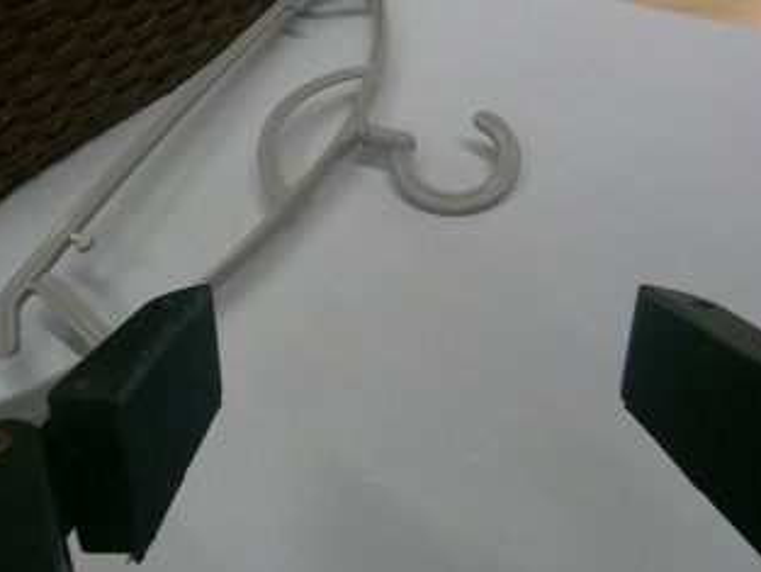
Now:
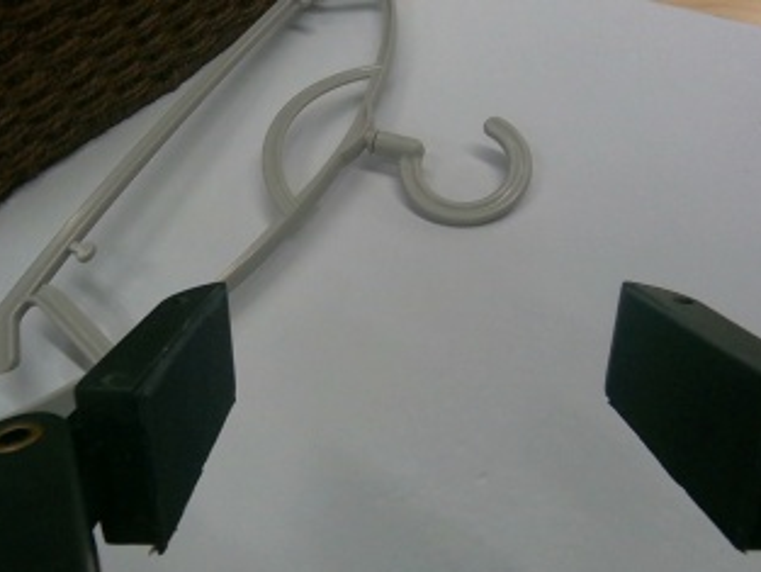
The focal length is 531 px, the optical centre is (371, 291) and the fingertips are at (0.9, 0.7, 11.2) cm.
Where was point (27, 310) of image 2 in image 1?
[28, 298]
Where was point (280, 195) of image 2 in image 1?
[276, 188]
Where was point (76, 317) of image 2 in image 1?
[76, 305]
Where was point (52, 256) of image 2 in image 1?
[51, 247]
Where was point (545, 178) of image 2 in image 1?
[534, 170]
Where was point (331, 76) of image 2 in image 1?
[323, 76]
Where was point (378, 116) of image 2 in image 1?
[371, 112]
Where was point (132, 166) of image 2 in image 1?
[130, 162]
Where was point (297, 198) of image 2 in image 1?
[293, 190]
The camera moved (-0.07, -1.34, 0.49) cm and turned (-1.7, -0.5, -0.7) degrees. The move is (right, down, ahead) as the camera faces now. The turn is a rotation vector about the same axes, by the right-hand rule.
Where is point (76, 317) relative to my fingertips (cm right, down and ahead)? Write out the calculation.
Match in image 1: (76, 305)
Lens distortion: small
Without the rotation = (76, 305) rotated by (1.7, 0.5, 0.7) degrees = (82, 286)
Shift in y = 286 - 317 = -31 px
Pixels from centre = 286 - 291 = -5 px
Depth = (focal length · move down - pixels from centre · move ahead) / shift = (531 · (-1.34) - (-5) · 0.49) / (-31) = (-711.54 - (-2.45)) / (-31) = -709.09 / (-31) = 22.9 cm
Right of the camera = (x - centre x) · depth / focal length = (76 - 371) · 22.9 / 531 = -12.7 cm
Down from the camera = (y - centre y) · depth / focal length = (317 - 291) · 22.9 / 531 = 1.1 cm
From the fingertips = (right, down, depth) - fingertips = (-12.7, 1.1, 22.9) - (0.9, 0.7, 11.2) = (-13.6, 0.4, 11.7) cm
Between the fingers? no
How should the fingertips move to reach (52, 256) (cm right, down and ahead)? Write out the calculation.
Match in image 1: (51, 247)
Lens distortion: small
Without the rotation = (51, 247) rotated by (1.7, 0.5, 0.7) degrees = (57, 227)
Shift in y = 227 - 256 = -29 px
Pixels from centre = 227 - 291 = -64 px
Depth = (focal length · move down - pixels from centre · move ahead) / shift = (531 · (-1.34) - (-64) · 0.49) / (-29) = (-711.54 - (-31.36)) / (-29) = -680.18 / (-29) = 23.5 cm
Right of the camera = (x - centre x) · depth / focal length = (52 - 371) · 23.5 / 531 = -14.1 cm
Down from the camera = (y - centre y) · depth / focal length = (256 - 291) · 23.5 / 531 = -1.5 cm
From the fingertips = (right, down, depth) - fingertips = (-14.1, -1.5, 23.5) - (0.9, 0.7, 11.2) = (-15.0, -2.2, 12.3) cm
Between the fingers? no
